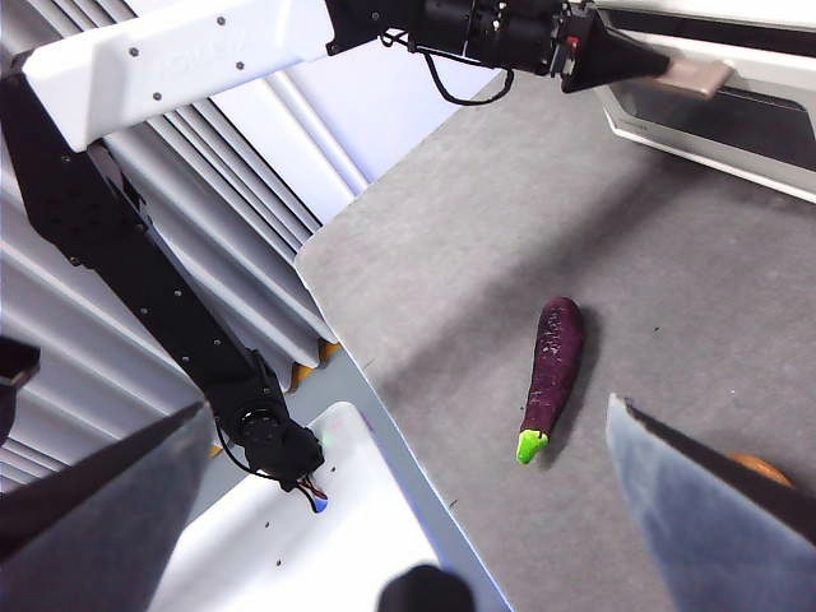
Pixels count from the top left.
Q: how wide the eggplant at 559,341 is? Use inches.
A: The breadth of the eggplant at 559,341 is about 1.5 in.
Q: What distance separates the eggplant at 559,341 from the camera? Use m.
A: The distance between the lens and the eggplant at 559,341 is 0.533 m.
